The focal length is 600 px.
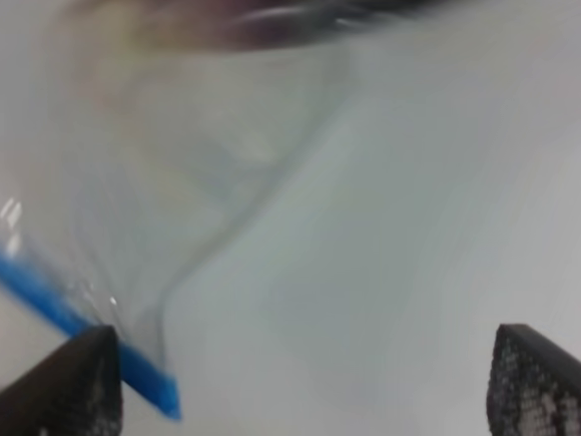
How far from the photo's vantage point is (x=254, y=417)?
0.361m

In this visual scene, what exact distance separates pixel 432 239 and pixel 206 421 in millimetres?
211

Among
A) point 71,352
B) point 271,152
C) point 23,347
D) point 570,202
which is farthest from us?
point 23,347

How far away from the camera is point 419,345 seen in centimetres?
27.6

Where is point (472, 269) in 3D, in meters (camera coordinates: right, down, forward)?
(0.074, 0.021, 0.249)

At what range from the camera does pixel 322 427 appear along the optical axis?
32.8 centimetres

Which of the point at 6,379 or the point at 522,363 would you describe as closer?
the point at 522,363

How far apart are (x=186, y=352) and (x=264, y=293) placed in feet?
0.289

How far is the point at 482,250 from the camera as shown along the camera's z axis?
0.244 m

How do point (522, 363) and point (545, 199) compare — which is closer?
point (522, 363)

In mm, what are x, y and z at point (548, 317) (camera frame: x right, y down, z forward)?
(98, 38, 233)

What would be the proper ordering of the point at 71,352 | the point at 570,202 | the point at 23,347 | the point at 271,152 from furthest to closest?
the point at 23,347 > the point at 271,152 > the point at 570,202 > the point at 71,352

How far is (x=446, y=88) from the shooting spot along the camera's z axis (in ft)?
0.775

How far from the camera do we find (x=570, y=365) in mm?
99

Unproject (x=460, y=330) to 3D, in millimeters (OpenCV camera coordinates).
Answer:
(72, 48, 260)

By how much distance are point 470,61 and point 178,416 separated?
0.978 feet

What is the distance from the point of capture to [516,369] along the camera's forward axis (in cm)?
10.7

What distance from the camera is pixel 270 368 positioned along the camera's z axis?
0.343 meters

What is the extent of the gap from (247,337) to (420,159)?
6.11 inches

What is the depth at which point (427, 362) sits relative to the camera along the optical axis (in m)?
0.275

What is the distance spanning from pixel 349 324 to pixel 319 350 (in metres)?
0.027

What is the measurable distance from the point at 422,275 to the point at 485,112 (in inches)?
3.02

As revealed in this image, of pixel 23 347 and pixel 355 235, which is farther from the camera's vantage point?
pixel 23 347
